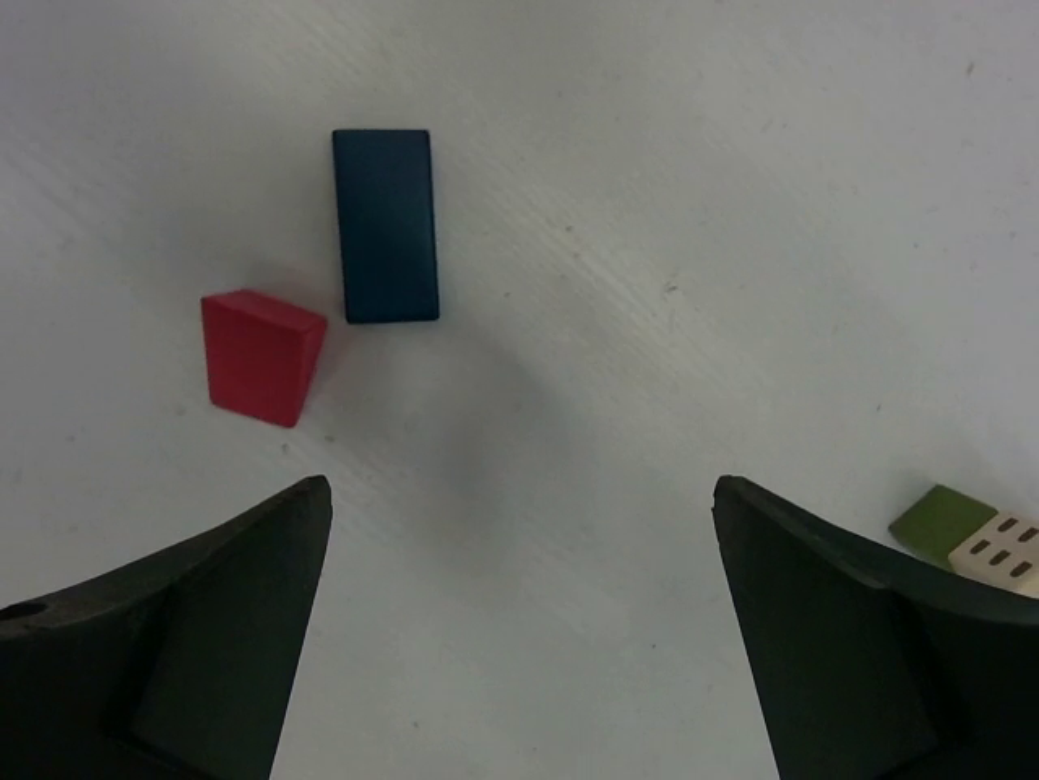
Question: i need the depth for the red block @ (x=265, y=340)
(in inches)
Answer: 7.7

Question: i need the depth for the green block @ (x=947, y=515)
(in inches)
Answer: 9.8

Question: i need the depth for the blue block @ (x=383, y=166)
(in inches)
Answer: 7.7

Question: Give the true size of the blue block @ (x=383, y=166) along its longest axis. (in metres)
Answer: 0.058

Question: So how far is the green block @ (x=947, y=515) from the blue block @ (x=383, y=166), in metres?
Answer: 0.245

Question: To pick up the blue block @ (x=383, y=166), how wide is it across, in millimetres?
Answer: 29

